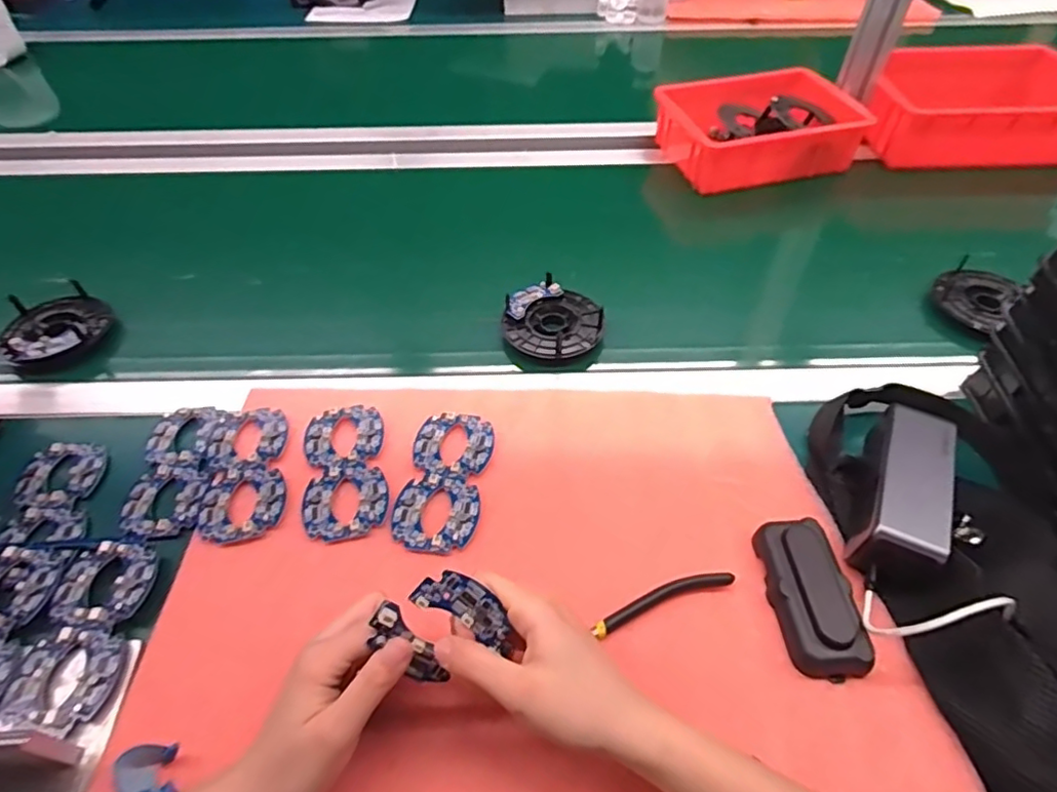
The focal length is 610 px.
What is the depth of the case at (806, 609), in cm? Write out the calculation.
Edges: (781, 521), (840, 681)
True size ≈ 11.7 cm
Size in the image = √((840 - 781)² + (681 - 521)²) = 171 px
Depth = focal length · true size / size in the image = 610 · 11.7 / 171 = 41.7 cm
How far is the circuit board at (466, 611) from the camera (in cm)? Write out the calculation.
Edges: (419, 584), (526, 648)
True size ≈ 7.1 cm
Size in the image = √((526 - 419)² + (648 - 584)²) = 125 px
Depth = focal length · true size / size in the image = 610 · 7.1 / 125 = 34.6 cm
